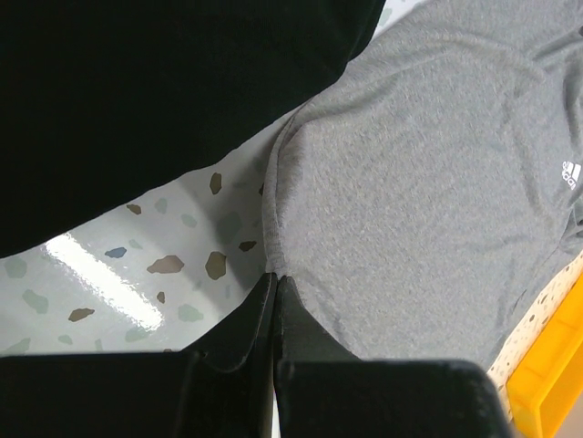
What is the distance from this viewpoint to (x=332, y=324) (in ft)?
1.10

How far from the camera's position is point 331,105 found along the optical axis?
10.43 inches

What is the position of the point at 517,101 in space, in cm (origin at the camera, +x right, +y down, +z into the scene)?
(25.5, -13.9, 40.6)

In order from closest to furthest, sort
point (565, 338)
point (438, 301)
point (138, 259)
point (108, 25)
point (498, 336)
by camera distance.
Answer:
1. point (108, 25)
2. point (138, 259)
3. point (438, 301)
4. point (498, 336)
5. point (565, 338)

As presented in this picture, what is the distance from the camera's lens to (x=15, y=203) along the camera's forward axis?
0.11 m

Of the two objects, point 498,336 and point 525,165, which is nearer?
point 525,165

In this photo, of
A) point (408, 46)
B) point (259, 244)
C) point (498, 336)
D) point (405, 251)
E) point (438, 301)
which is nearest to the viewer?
point (259, 244)

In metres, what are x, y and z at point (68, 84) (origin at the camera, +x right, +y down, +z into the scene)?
(-0.065, -0.039, 0.100)

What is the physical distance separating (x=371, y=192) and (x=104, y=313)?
0.22m

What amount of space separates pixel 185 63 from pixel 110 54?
2.1 cm

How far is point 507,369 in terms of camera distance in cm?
66.4

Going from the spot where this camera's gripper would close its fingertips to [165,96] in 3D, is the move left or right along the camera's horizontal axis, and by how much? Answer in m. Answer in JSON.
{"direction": "left", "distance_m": 0.033}

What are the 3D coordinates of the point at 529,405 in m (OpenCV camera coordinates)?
(0.423, 0.334, 0.639)

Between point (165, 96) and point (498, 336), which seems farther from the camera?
point (498, 336)

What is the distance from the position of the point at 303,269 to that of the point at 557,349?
652mm

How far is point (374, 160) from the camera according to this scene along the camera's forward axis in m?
0.31

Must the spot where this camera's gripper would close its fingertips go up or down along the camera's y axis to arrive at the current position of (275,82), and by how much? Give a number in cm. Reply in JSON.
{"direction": "up", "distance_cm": 7.5}

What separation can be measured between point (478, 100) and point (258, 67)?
0.33 meters

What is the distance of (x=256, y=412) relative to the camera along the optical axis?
0.210 ft

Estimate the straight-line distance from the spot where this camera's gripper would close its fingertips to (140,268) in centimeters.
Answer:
11.0

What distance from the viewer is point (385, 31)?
0.27 metres

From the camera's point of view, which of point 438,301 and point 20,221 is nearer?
point 20,221

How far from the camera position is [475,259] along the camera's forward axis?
0.46m

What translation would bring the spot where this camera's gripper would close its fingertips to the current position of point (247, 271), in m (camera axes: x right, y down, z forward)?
(-0.029, 0.012, 0.113)

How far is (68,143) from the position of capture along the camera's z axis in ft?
0.35

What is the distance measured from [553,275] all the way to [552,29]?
1.423ft

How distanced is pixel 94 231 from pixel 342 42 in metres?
0.16
